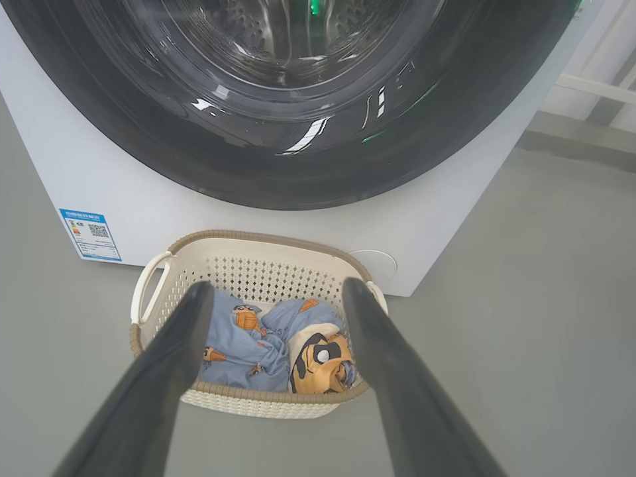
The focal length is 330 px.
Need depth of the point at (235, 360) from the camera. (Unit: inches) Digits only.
16.1
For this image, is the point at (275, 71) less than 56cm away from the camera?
yes
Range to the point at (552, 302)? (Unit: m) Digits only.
0.674
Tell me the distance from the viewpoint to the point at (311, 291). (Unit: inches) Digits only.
20.0
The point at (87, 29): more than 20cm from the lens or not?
yes
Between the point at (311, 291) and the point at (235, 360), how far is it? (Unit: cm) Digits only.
15.4
